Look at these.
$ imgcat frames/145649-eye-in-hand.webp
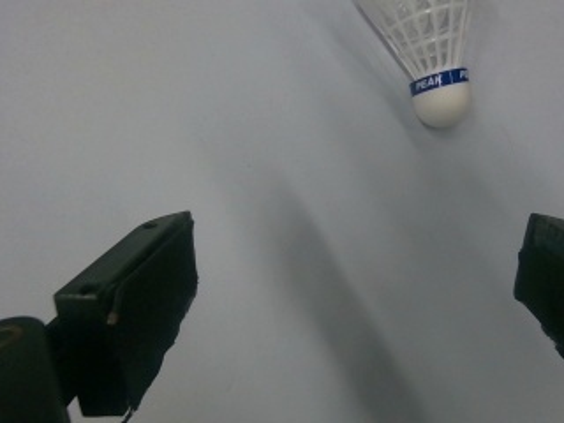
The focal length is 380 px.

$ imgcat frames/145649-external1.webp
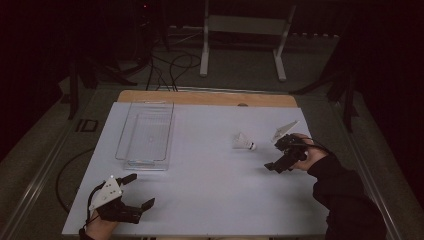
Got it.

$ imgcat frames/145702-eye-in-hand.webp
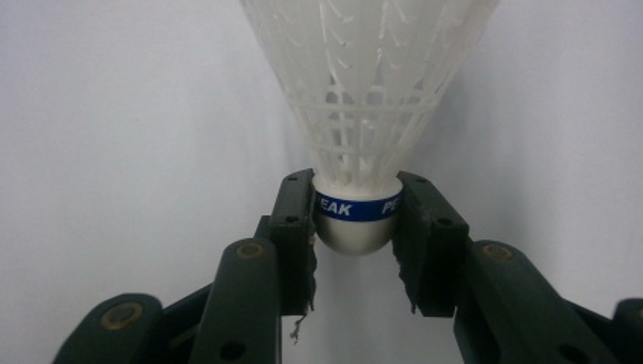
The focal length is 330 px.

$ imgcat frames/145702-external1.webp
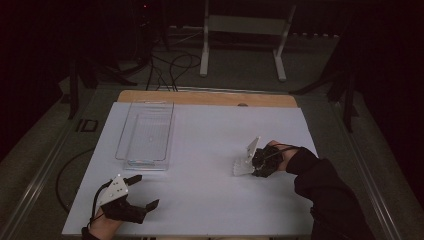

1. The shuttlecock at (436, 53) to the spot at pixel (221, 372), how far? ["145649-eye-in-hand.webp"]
6.5 inches
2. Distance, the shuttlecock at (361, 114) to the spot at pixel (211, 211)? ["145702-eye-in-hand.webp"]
3.4 inches
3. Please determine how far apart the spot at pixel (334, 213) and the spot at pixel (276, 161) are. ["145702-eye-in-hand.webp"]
2.3 inches
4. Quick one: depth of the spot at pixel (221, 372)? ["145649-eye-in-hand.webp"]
6.7 inches
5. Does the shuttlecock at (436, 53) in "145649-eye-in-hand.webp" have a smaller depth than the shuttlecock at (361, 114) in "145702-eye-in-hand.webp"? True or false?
False
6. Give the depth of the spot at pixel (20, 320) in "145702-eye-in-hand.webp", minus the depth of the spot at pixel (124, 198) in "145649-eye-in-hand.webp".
-2.2 inches
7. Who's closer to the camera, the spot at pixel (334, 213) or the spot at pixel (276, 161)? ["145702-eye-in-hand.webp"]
The spot at pixel (334, 213)
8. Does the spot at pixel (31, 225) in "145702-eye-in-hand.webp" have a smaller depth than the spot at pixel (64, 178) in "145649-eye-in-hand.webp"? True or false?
True
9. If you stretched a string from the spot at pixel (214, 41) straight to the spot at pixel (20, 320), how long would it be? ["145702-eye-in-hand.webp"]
5.2 inches
